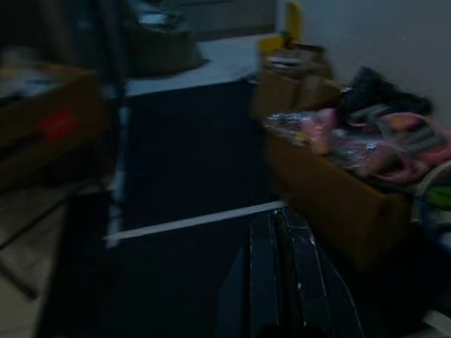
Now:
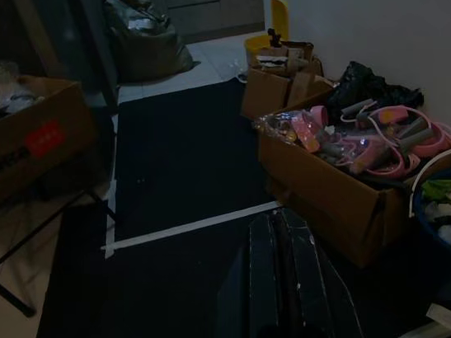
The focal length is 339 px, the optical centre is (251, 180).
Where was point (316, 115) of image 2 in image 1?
[325, 117]
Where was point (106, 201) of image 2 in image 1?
[110, 192]
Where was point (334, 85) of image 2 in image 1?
[343, 89]
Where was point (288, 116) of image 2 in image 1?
[298, 117]
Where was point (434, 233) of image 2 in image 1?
[437, 239]
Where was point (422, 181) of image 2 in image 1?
[427, 188]
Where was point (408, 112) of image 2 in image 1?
[416, 119]
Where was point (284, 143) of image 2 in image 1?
[292, 144]
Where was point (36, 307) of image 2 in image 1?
[38, 292]
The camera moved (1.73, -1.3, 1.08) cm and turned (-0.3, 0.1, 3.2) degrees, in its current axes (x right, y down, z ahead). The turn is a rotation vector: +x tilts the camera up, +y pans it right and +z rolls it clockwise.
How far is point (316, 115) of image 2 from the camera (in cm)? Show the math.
Match in image 1: (325, 117)
Lens distortion: small
With the camera's turn undone = (325, 117) rotated by (0.3, -0.1, -3.2) degrees = (321, 111)
Parallax in x = 321 − 316 = 5 px, too small to triangulate
Depth by eye ≈ 104.9 cm
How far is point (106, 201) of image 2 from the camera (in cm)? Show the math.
Match in image 1: (110, 192)
Lens distortion: small
With the camera's turn undone = (110, 192) rotated by (0.3, -0.1, -3.2) degrees = (110, 198)
Parallax in x = 110 − 106 = 4 px, too small to triangulate
Depth by eye ≈ 137.1 cm
